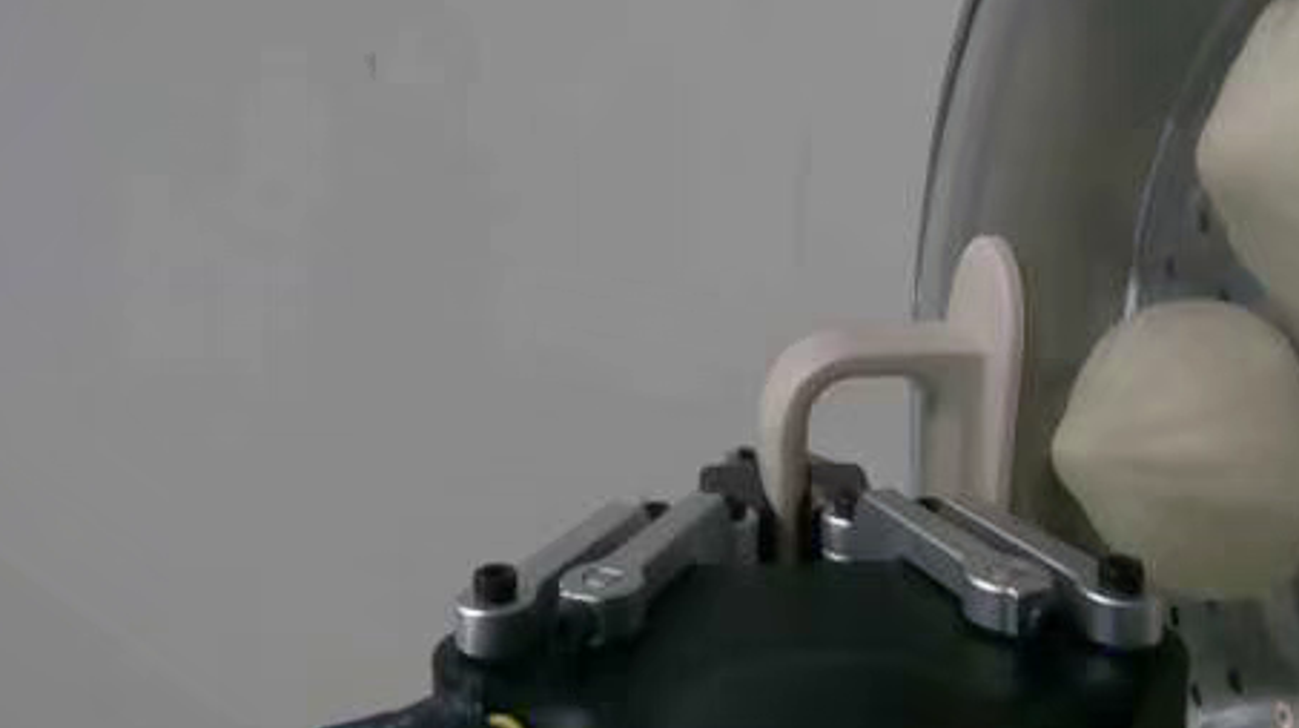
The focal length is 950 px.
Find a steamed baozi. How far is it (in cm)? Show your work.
Pixel: (1188, 445)
Edges: (1190, 302), (1190, 591)
Apparent size = 591 − 302 = 289 px
True size ≈ 7.1 cm
Depth = focal length × true size / apparent size = 950 × 7.1 / 289 = 23.3 cm
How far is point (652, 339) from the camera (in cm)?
49.4
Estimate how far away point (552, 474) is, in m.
0.501
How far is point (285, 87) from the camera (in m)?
0.466
